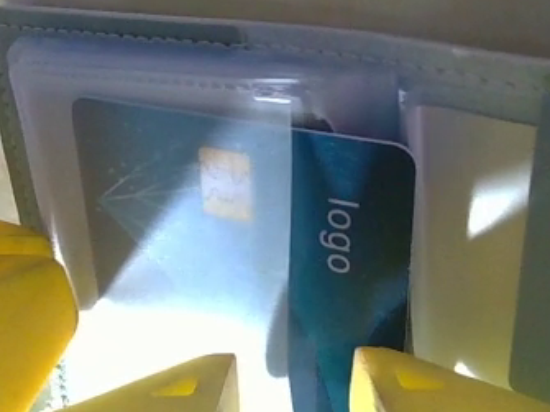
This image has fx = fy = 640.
(1) Current distance from fingertips to the blue credit card near [347, 227]?
A: 26 mm
B: 14 mm
Solution: A
